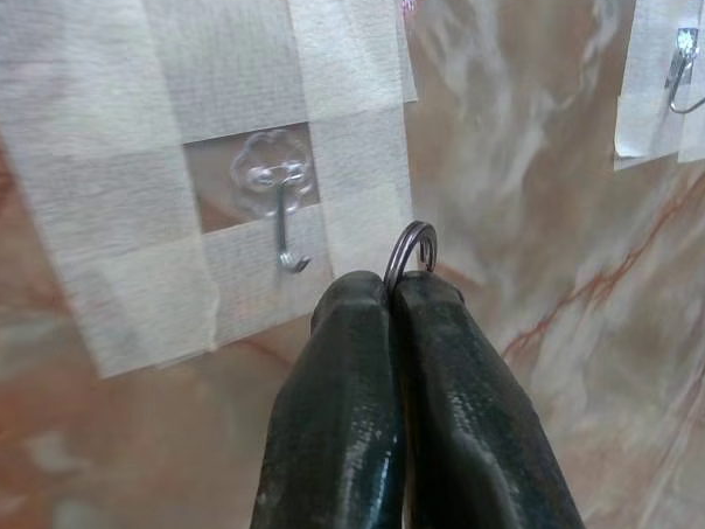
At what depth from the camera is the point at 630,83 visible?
0.647 ft

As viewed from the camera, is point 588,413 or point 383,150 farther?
point 588,413

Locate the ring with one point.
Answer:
(406, 249)

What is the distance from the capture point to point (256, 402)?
14.9cm

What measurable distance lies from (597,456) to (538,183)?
228 mm

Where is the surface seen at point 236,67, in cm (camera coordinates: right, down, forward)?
(-2.9, -4.8, 11.3)

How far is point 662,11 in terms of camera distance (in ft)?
0.631

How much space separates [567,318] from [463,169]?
0.115 m

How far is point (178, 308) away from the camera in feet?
0.412

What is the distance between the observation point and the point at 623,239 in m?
0.239

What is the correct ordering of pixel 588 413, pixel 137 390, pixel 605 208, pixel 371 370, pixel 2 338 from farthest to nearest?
pixel 588 413 > pixel 605 208 > pixel 137 390 > pixel 2 338 > pixel 371 370

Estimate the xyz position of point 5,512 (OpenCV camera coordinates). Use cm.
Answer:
(-8.8, 6.2, 11.9)

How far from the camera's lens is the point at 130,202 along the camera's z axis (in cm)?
11.1

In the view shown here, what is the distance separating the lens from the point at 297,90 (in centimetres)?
12.4

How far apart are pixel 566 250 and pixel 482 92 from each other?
9.3 cm

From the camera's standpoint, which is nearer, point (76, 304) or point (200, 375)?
point (76, 304)

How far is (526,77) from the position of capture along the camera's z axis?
0.165 metres

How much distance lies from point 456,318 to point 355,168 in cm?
7.7
